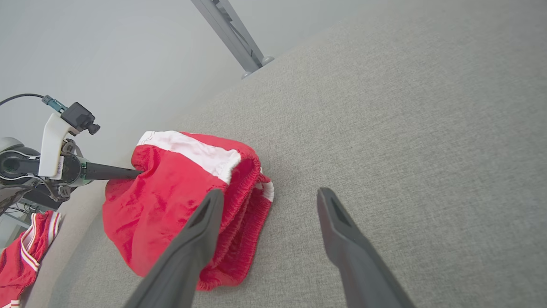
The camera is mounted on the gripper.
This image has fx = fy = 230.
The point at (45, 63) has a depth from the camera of 24 inches.
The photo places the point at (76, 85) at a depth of 26 inches.
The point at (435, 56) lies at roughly 8 inches from the camera.
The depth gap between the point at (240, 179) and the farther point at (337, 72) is 3 inches.
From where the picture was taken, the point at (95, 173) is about 12 inches away.
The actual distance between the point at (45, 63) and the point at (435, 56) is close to 35 inches.
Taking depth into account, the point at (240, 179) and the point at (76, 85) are 31 inches apart.
